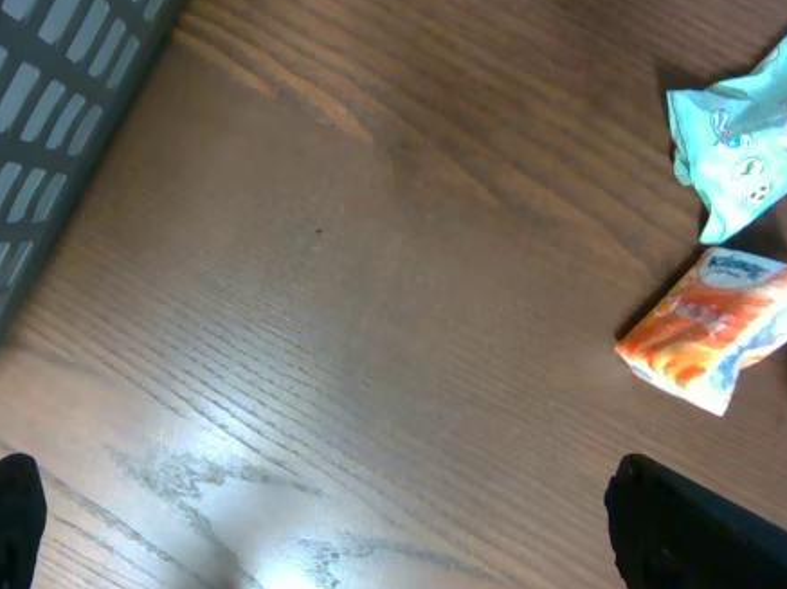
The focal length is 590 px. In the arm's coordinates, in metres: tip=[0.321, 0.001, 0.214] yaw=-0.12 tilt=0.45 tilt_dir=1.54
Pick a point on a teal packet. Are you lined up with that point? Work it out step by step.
Teal packet: at (760, 128)
Where the gripper would land: (335, 343)
Offset right in the picture ≈ 0.195 m
Offset up in the picture ≈ 0.105 m
Picture right, in the arm's axes = (cos(yaw), sin(yaw)) = (cos(-0.12), sin(-0.12)) = (0.993, -0.120)
Picture up, in the arm's axes = (-sin(yaw), cos(yaw)) = (0.120, 0.993)
Move = offset right · picture right + offset up · picture up = 0.195 · (0.993, -0.120) + 0.105 · (0.120, 0.993) = (0.206, 0.081) m
Target = tip + move = (0.321, 0.001) + (0.206, 0.081) = (0.527, 0.082) m
Length of the move = √(0.206² + 0.081²) = 0.221 m
Lined up (within 0.02 m)? 0.221 ≥ 0.02, so no
